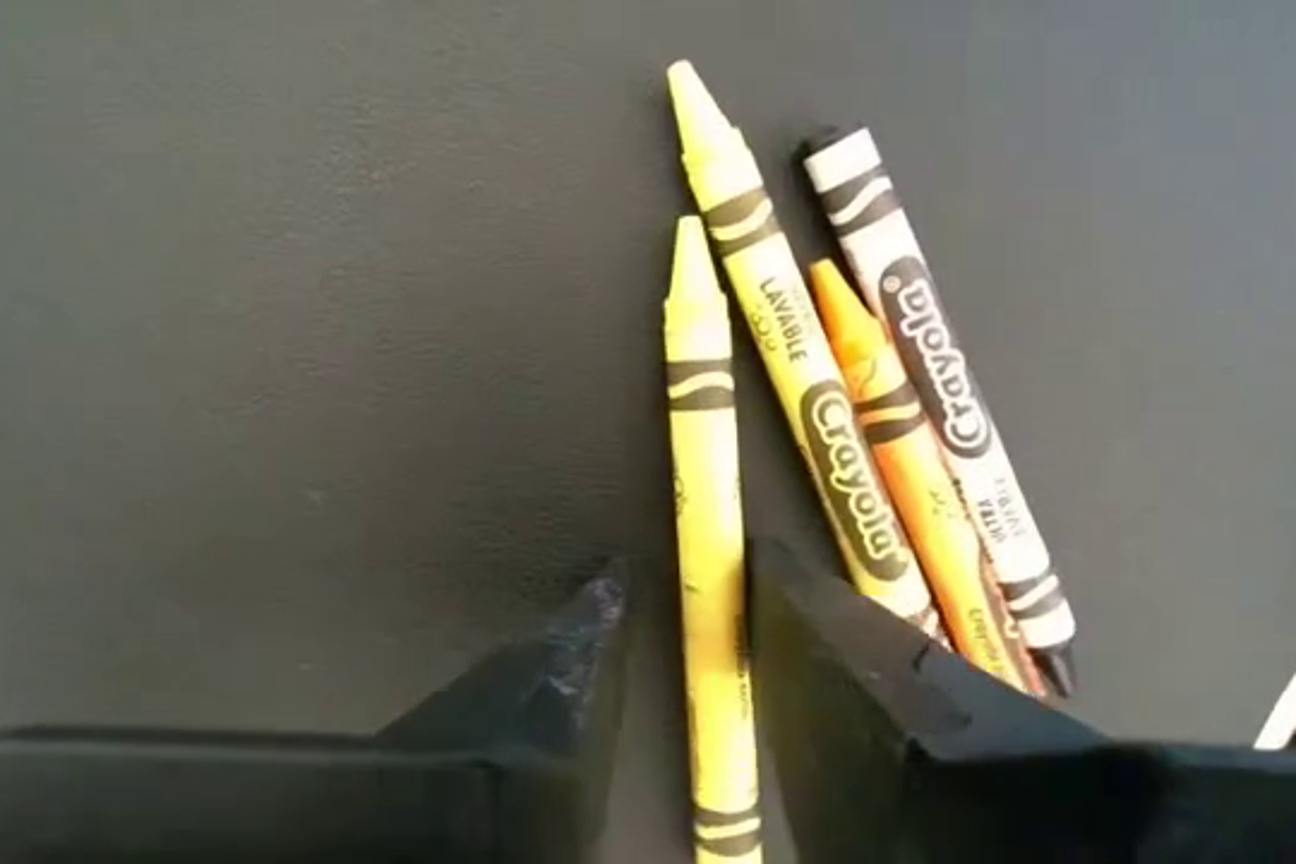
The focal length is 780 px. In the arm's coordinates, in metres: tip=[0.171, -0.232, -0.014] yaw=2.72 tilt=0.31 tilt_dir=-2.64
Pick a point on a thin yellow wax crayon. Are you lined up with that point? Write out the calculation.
Thin yellow wax crayon: at (704, 529)
Going straight down, the gripper lands at: (661, 575)
Gap right in the image ≈ 0.003 m
Gap up in the image ≈ 0.008 m
Image right, in the arm's axes = (cos(yaw), sin(yaw)) = (cos(2.72), sin(2.72)) = (-0.912, 0.409)
Image up, in the arm's axes = (-sin(yaw), cos(yaw)) = (-0.409, -0.912)
Move = gap right × image right + gap up × image up = 0.003 × (-0.912, 0.409) + 0.008 × (-0.409, -0.912) = (-0.006, -0.006) m
Target = tip + move = (0.171, -0.232) + (-0.006, -0.006) = (0.165, -0.238) m
Distance to move = √((-0.006)² + (-0.006)²) = 0.008 m
Lined up (within 0.02 m)? 0.008 < 0.02, so yes
